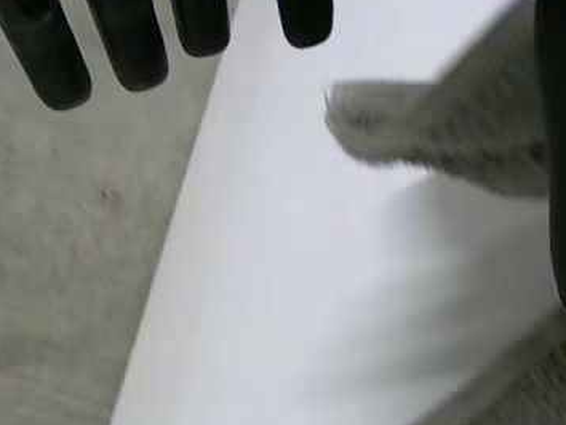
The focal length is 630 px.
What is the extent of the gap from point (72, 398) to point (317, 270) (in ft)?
1.100

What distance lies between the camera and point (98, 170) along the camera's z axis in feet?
2.241

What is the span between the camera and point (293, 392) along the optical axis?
34.6 cm

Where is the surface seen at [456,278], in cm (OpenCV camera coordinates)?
(7.6, 2.9, 27.3)

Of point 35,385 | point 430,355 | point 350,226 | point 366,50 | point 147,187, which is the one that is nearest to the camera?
point 430,355

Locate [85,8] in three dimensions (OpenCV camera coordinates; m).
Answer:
(-0.229, -0.237, 0.738)

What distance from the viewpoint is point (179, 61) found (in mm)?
790

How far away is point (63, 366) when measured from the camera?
59.7 centimetres

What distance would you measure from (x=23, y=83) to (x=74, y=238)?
0.581 feet

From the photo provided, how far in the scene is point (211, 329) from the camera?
18.98 inches

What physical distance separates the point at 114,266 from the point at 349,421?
1.375ft

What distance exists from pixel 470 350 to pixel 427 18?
22.9 centimetres

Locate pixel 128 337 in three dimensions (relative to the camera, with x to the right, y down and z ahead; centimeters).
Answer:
(-15.6, 12.7, 63.9)

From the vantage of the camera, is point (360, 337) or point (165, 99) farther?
point (165, 99)

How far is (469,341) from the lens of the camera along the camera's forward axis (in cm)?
25.2

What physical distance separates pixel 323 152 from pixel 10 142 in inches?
14.38

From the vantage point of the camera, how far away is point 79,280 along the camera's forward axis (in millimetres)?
634

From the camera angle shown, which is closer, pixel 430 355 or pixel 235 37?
pixel 430 355

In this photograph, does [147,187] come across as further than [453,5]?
Yes

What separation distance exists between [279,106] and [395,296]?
0.969 feet

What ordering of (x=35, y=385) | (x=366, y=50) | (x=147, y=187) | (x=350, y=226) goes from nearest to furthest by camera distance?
(x=350, y=226), (x=366, y=50), (x=35, y=385), (x=147, y=187)

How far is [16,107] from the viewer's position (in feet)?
2.164

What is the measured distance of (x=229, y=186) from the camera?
586mm
